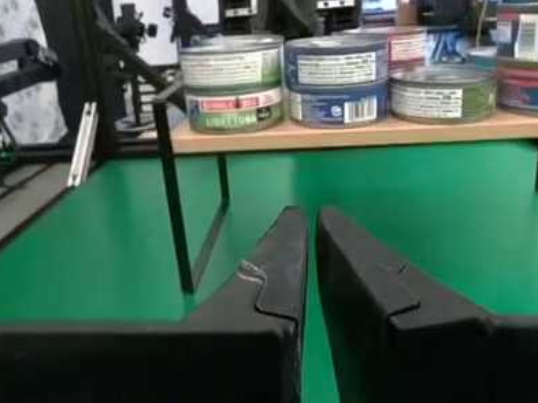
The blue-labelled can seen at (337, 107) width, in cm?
3.1 cm
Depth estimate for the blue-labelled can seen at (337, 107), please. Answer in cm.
34.6 cm
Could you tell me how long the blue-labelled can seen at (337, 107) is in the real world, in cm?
8.0 cm
